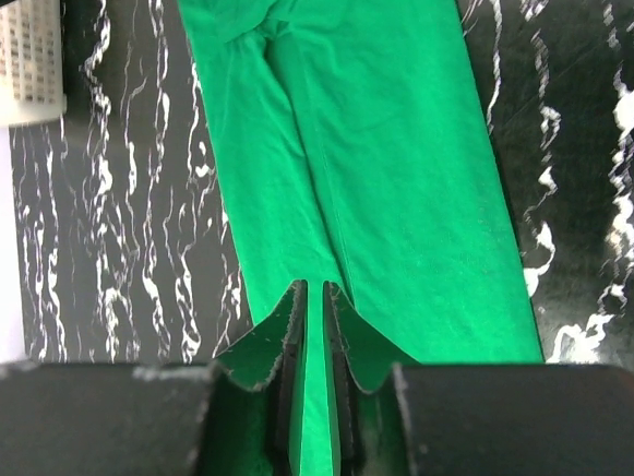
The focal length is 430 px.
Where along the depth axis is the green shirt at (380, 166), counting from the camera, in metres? 0.29 metres
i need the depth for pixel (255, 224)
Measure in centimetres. 36 centimetres
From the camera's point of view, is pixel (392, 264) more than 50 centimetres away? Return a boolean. False
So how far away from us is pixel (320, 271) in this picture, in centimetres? 33 centimetres
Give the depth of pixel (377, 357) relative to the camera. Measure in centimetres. 8 centimetres
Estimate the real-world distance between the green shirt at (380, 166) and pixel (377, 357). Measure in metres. 0.22 metres
